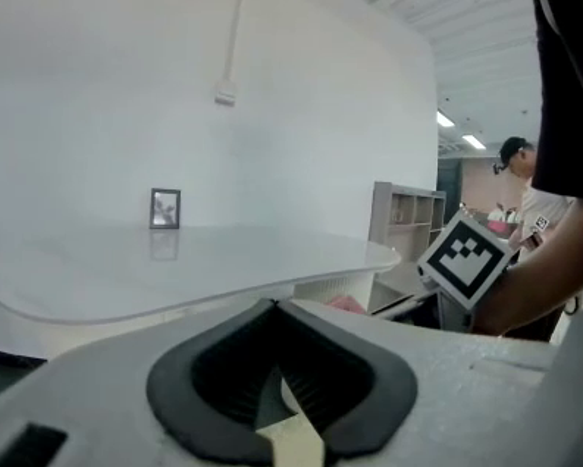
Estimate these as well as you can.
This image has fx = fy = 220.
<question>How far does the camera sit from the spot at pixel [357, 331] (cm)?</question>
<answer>8.5 cm</answer>
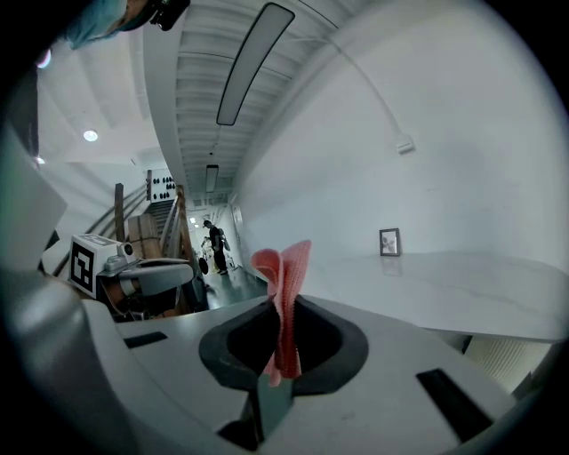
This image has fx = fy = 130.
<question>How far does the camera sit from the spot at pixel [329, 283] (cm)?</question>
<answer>56.0 cm</answer>
